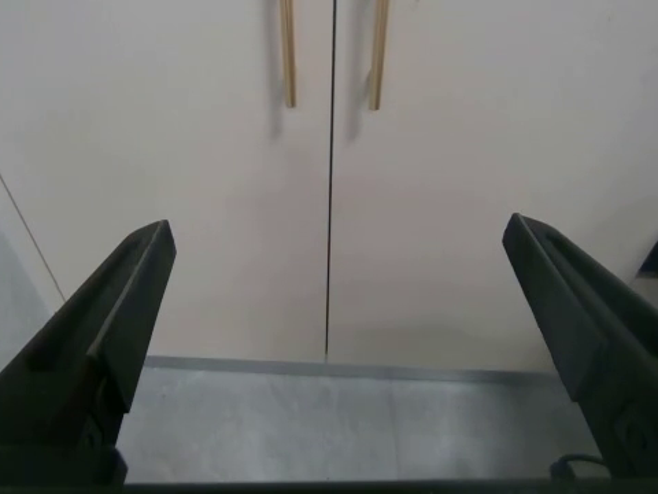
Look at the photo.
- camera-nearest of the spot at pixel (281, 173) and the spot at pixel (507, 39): the spot at pixel (507, 39)
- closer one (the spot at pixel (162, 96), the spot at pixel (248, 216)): the spot at pixel (162, 96)
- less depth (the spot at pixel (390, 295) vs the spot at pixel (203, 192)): the spot at pixel (203, 192)
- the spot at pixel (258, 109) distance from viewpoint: 48.3 cm
